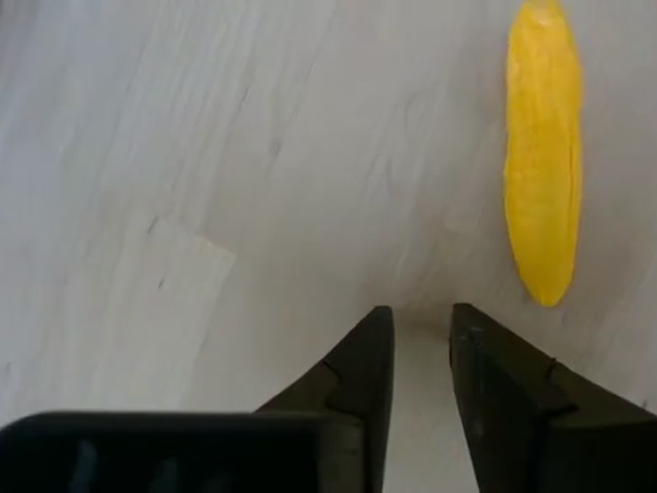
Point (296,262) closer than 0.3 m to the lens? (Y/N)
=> Y
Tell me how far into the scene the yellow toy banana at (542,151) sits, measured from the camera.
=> Roughly 8.9 cm from the viewpoint.
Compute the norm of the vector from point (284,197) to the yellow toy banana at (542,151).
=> approx 6.0 cm
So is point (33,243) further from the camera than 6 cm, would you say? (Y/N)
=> Y
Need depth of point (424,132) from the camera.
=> Looks like 10.1 cm.
